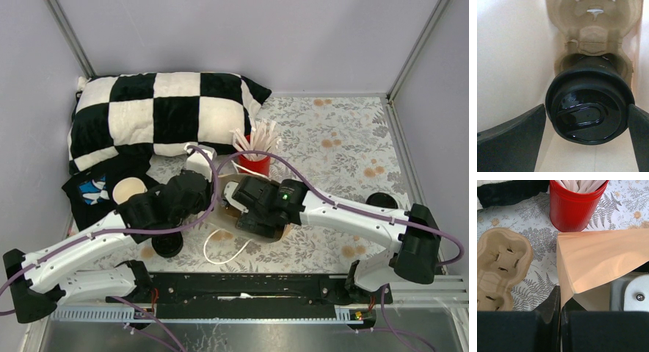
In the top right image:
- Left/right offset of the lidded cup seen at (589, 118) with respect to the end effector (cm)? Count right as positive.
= +0.4
